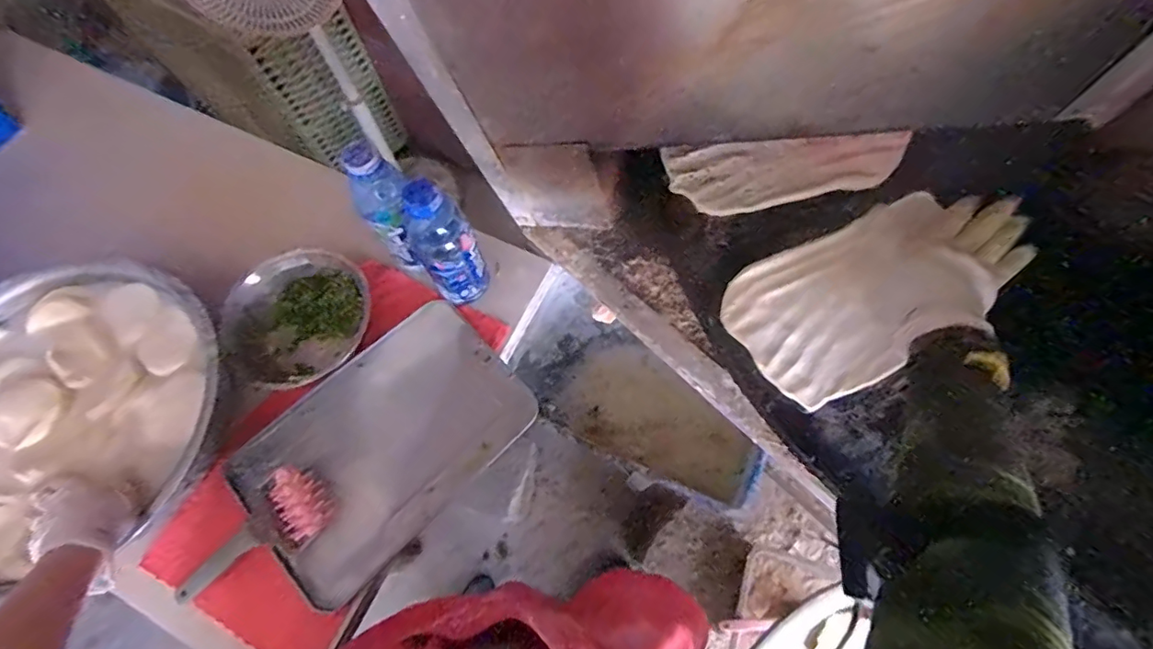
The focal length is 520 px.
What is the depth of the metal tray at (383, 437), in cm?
64.4
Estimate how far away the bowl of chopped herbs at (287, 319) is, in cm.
68.6
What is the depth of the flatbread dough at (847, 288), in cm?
49.9
